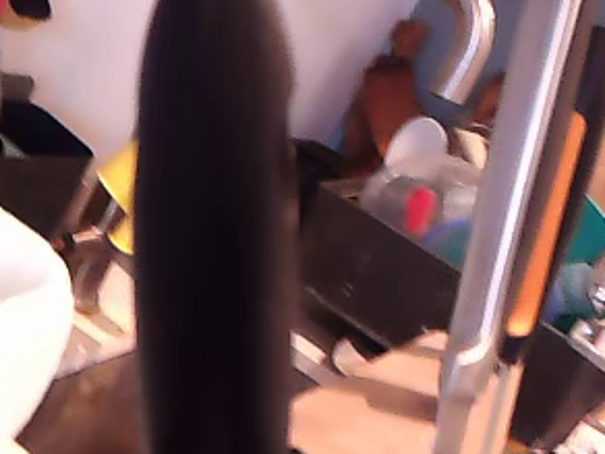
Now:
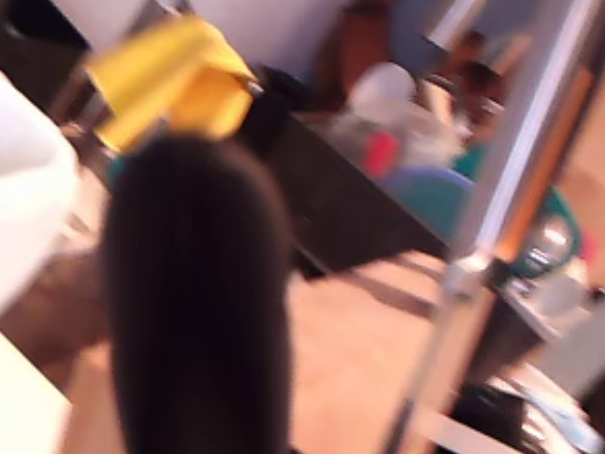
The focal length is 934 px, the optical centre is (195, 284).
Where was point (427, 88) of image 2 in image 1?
[463, 136]
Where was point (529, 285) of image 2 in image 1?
[597, 326]
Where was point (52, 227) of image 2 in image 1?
[59, 345]
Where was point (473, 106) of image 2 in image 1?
hidden
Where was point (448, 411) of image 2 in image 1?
out of view
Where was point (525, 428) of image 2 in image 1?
out of view
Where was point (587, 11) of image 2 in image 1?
[554, 66]
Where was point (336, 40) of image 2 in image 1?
[363, 101]
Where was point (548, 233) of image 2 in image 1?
out of view
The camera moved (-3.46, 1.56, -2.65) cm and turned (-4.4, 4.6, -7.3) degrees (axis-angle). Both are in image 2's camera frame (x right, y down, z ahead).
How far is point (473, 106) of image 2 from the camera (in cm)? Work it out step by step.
Match in image 1: hidden, so can't triangulate
Depth by eye ≈ 134.2 cm
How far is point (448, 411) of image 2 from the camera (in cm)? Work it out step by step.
Match in image 1: out of view, so can't triangulate
Depth by eye ≈ 52.3 cm
